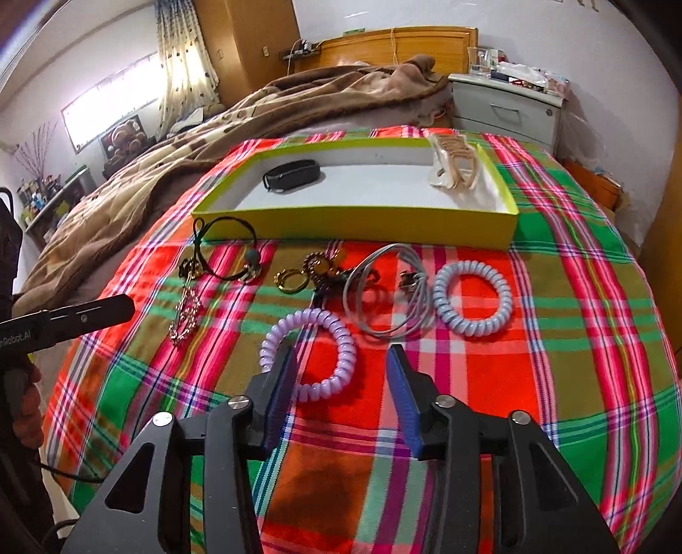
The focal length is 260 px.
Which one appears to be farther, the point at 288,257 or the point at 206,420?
the point at 288,257

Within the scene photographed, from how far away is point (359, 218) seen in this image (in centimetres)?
17.8

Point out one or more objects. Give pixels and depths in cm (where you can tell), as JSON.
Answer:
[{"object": "lilac coil tie", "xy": [308, 353]}, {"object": "black band", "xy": [292, 173]}, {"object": "black cord necklace", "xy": [225, 252]}, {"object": "blue-grey coil tie", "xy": [471, 298]}, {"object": "rhinestone chain", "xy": [185, 318]}, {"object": "yellow-green box", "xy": [353, 222], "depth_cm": 18.1}]

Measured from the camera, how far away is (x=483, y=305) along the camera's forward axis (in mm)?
142

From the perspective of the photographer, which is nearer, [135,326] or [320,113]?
[135,326]

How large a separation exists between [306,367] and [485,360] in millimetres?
96

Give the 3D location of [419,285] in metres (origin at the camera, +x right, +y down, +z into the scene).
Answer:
(0.046, 0.000, 0.146)

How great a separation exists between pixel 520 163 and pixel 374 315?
0.29 metres

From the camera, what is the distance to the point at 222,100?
6.079 feet

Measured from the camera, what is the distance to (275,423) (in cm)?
7.5

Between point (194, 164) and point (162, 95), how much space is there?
2.17m

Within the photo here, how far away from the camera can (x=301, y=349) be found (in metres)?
0.14

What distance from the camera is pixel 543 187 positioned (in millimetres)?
214

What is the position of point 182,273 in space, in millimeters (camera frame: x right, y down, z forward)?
(-137, -11, 201)

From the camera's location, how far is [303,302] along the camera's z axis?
166 millimetres

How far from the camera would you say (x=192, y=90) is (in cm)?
165.9

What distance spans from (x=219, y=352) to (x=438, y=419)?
0.433ft

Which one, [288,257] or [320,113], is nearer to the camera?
[288,257]
